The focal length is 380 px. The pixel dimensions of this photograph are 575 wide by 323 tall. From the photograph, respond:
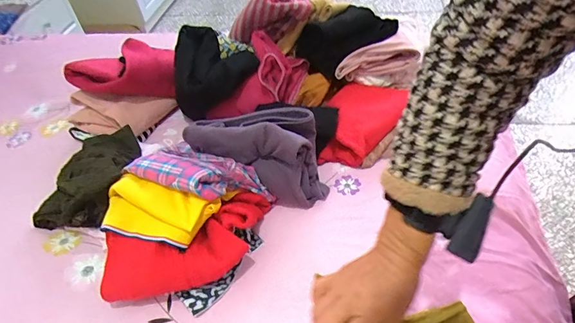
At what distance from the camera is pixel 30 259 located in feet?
2.072

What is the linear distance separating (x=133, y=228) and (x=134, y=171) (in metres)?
0.094

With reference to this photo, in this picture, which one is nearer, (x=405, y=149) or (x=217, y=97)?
(x=405, y=149)

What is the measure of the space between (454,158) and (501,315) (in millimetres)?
304

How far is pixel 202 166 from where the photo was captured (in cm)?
59.1

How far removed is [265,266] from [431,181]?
33.1cm

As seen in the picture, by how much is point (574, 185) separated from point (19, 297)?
5.040 ft

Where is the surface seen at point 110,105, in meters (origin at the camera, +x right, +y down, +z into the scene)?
(-0.358, -0.114, 0.765)

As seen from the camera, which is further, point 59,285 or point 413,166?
point 59,285

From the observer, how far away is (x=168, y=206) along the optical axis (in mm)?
582

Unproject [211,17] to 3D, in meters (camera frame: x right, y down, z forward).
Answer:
(-0.434, -0.818, 2.144)

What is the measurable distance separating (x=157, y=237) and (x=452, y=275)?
44.4 cm

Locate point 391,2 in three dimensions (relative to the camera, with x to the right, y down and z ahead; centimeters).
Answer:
(59.3, -90.4, 215.0)

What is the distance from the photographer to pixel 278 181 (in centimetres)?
69.4

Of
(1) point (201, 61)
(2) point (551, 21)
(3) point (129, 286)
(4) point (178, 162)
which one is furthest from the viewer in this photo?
(1) point (201, 61)

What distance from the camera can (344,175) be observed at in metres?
0.701

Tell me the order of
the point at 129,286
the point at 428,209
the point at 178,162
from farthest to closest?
the point at 178,162
the point at 129,286
the point at 428,209

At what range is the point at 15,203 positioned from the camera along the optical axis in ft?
2.393

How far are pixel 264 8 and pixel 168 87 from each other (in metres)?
0.270

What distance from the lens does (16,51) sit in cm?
114.7

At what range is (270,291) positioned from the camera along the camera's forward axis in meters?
0.576

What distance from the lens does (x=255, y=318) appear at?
21.63 inches

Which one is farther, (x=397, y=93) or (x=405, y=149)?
(x=397, y=93)
